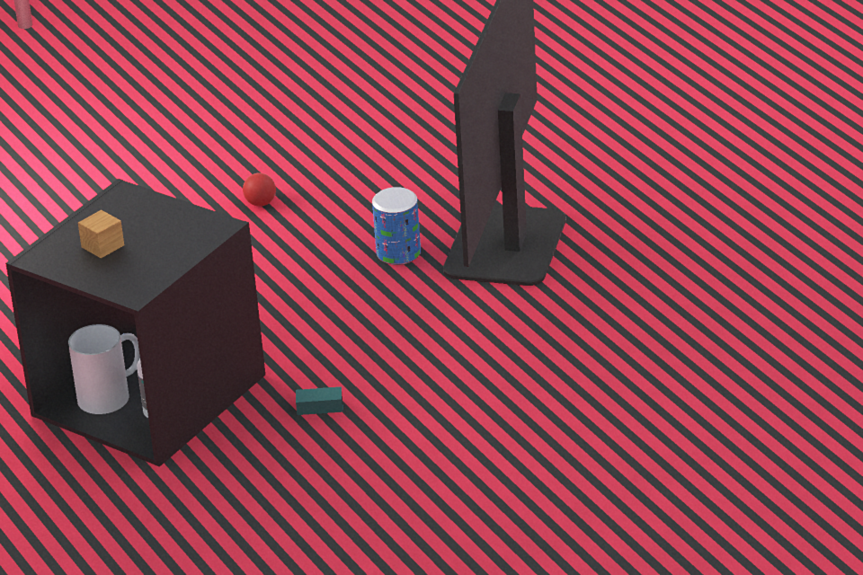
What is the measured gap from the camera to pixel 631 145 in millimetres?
5066

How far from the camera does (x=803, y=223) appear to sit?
4.835 m

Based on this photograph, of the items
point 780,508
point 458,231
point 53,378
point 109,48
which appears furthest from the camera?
point 109,48

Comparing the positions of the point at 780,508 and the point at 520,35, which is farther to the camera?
the point at 520,35

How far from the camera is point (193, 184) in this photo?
5039 millimetres

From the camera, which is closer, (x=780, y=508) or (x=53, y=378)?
(x=780, y=508)

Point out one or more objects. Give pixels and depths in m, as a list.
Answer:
- can (396,225): 4.751 m
- monitor (497,157): 4.686 m

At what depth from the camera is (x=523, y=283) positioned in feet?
15.505

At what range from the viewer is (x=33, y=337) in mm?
4446

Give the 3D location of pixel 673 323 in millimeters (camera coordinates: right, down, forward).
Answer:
(384, 58, 4620)

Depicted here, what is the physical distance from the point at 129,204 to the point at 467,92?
21.44 inches

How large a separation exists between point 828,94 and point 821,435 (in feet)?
3.246

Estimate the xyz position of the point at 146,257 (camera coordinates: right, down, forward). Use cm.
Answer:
(-42.4, -4.5, 434.2)

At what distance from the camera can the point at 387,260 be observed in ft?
15.734

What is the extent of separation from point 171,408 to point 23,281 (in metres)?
0.294

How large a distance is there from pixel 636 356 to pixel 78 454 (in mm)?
877

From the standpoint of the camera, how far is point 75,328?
452.9 cm

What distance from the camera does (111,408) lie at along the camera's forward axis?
14.734 ft
